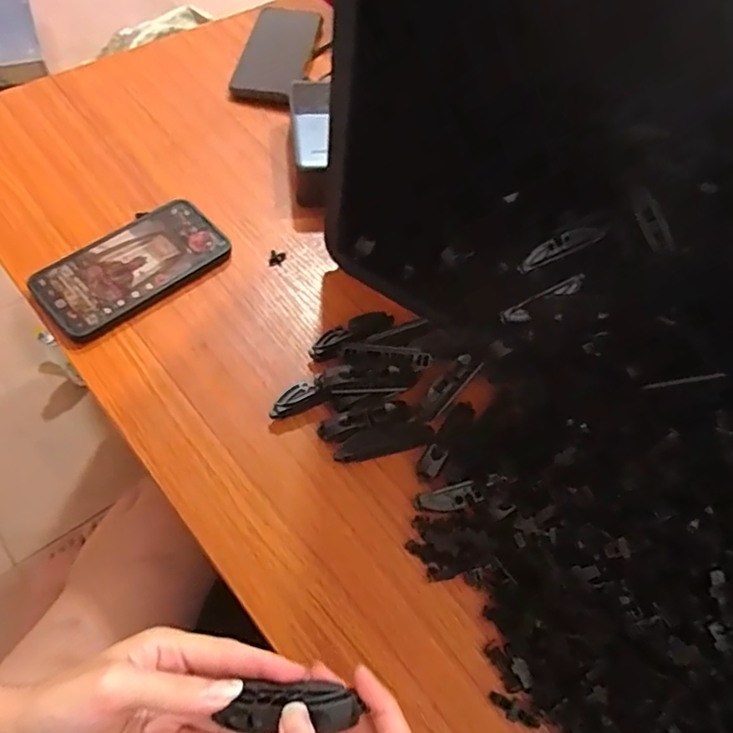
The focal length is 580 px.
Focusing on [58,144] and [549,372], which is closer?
[549,372]

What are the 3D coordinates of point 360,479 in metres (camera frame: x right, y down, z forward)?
(-0.005, 0.089, 0.454)

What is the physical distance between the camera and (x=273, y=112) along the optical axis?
2.171 ft

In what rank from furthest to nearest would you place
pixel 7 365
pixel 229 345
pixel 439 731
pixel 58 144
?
1. pixel 7 365
2. pixel 58 144
3. pixel 229 345
4. pixel 439 731

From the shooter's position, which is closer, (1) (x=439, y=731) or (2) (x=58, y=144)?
(1) (x=439, y=731)

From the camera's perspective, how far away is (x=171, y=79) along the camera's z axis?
0.665 meters

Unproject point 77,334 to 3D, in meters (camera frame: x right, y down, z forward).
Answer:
(-0.240, -0.026, 0.490)

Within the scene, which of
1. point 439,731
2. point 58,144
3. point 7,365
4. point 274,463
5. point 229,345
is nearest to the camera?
point 439,731

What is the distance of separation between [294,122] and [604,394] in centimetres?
40.8

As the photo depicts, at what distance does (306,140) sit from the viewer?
576 millimetres

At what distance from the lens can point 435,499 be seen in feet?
1.453

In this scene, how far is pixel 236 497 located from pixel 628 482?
0.969ft

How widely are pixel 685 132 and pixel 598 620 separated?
1.524 ft

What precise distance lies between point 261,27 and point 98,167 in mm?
297

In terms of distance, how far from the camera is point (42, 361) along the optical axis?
1171mm

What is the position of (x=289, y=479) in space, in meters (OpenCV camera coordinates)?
(-0.060, 0.088, 0.452)

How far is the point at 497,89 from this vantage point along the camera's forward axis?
46.0 cm

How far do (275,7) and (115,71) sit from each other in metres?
0.228

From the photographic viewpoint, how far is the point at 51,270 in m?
0.516

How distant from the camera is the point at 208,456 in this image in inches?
17.95

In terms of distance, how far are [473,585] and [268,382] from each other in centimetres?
23.3

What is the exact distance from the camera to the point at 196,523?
42.9cm

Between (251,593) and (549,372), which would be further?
(549,372)
